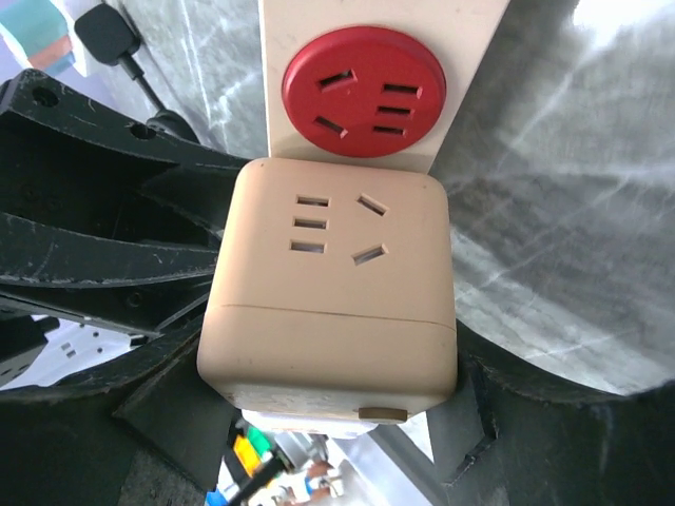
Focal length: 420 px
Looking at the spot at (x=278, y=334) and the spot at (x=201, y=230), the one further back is the spot at (x=201, y=230).
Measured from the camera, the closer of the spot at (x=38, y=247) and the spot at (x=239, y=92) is the spot at (x=38, y=247).
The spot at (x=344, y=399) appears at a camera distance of 94 mm.
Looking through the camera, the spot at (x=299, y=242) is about 99 mm away.
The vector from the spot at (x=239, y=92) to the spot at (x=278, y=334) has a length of 188 mm.
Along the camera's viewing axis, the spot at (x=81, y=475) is 61 mm out.
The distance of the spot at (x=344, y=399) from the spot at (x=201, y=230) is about 140 mm.
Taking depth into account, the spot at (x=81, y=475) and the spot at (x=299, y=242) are 59 mm apart.
